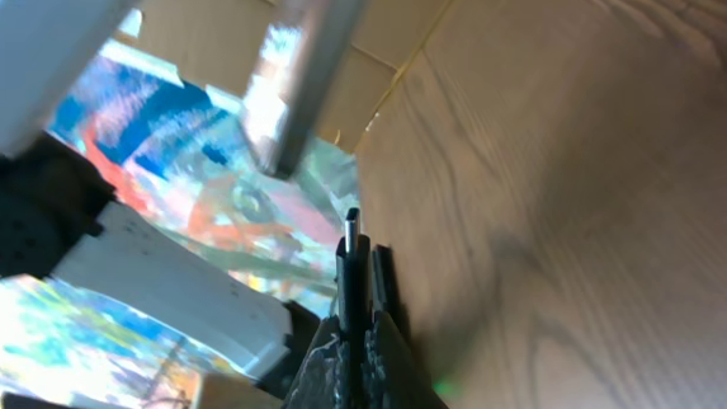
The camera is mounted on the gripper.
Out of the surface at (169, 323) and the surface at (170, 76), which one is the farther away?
surface at (170, 76)
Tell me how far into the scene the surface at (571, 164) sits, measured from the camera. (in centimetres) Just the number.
37.4
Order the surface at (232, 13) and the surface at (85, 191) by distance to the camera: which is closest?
surface at (85, 191)
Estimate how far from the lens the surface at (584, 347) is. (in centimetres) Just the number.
30.5
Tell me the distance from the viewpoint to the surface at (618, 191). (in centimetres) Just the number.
32.4
